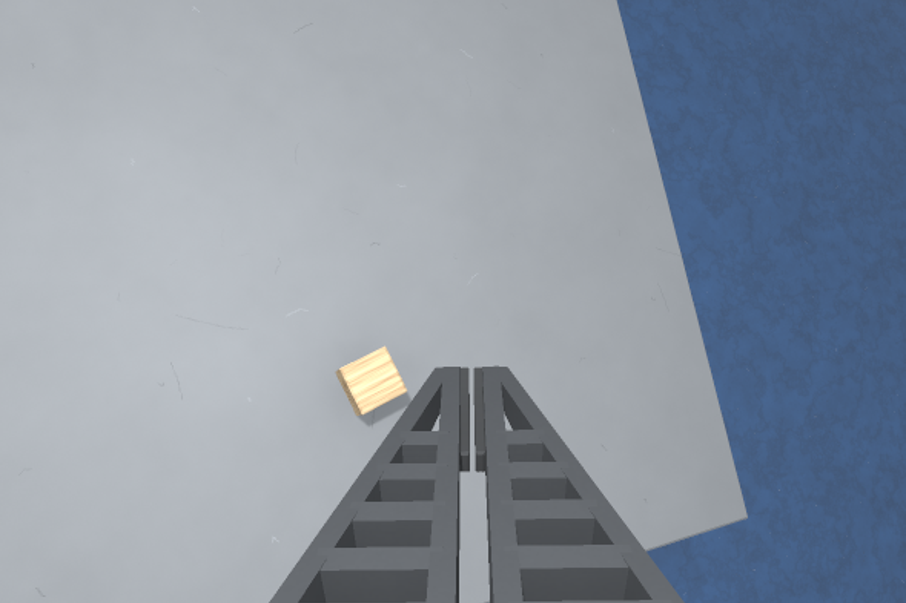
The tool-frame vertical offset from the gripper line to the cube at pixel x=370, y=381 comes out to 15.3 centimetres down.
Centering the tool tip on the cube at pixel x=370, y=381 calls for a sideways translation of 5.8 centimetres to the left.
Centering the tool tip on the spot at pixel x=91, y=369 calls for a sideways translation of 21.7 centimetres to the left.
